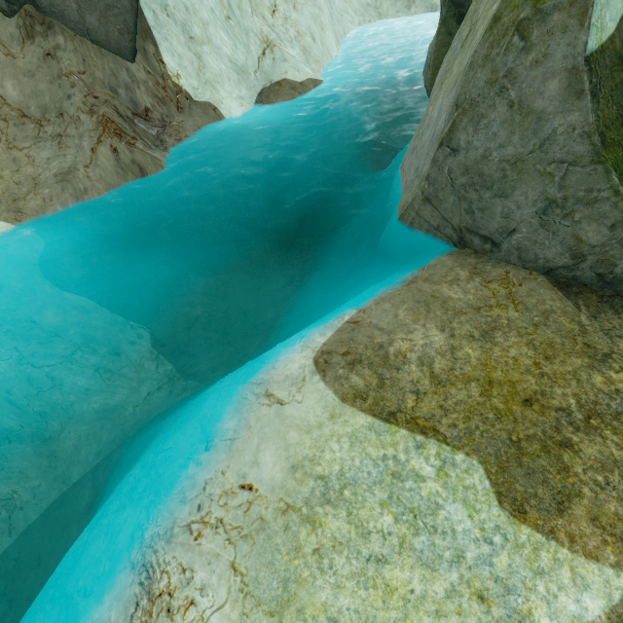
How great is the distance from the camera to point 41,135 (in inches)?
492

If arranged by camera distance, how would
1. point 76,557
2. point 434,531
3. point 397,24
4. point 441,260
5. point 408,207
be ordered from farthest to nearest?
point 397,24 → point 408,207 → point 441,260 → point 76,557 → point 434,531

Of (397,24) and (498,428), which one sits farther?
(397,24)

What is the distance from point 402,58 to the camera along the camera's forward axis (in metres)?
28.1

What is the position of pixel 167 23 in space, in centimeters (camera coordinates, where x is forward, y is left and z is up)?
(1455, 671, 1343)

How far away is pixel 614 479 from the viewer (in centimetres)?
459

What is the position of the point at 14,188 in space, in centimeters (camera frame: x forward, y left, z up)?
(1202, 1148, 475)

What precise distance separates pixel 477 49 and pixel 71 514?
53.8 ft

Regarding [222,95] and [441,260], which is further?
[222,95]

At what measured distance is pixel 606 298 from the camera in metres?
6.59

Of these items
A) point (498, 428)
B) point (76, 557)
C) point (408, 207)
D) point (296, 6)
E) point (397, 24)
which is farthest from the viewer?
point (397, 24)

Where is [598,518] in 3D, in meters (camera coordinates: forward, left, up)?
(4.33, -3.99, -2.88)

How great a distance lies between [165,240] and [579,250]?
573 inches

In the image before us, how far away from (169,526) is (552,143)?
9563 mm

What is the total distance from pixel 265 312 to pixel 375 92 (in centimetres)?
2357

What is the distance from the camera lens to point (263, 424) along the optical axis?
5848 millimetres

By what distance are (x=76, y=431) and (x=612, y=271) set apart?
15.9 m

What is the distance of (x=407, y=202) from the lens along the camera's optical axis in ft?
29.4

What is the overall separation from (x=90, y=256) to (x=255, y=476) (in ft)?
39.6

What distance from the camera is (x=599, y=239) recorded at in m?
6.22

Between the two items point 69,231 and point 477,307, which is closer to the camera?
point 477,307

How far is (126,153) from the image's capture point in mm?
12508

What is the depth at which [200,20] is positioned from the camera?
15.4 meters
